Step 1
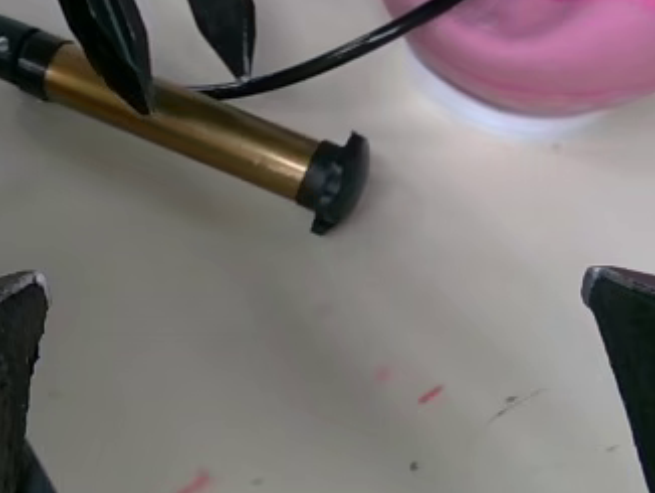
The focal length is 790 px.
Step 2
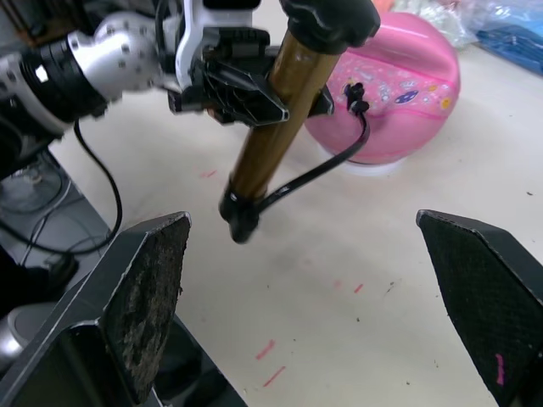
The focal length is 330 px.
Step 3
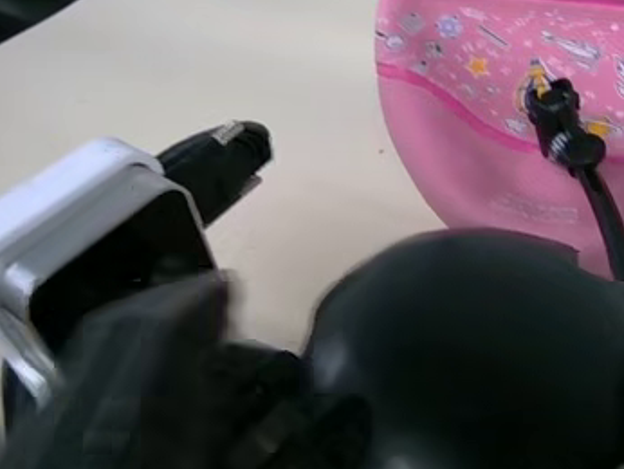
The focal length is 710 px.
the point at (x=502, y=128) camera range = 263 mm
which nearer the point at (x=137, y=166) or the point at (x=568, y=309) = the point at (x=568, y=309)
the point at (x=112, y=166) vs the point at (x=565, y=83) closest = the point at (x=112, y=166)
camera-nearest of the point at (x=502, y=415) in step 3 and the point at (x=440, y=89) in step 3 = the point at (x=502, y=415) in step 3
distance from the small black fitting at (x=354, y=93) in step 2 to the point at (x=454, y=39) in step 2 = 332 mm
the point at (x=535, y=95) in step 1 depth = 348 mm
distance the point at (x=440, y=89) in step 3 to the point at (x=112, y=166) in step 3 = 153 mm
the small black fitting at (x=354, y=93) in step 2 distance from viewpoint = 326 mm
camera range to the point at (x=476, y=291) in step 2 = 75 mm
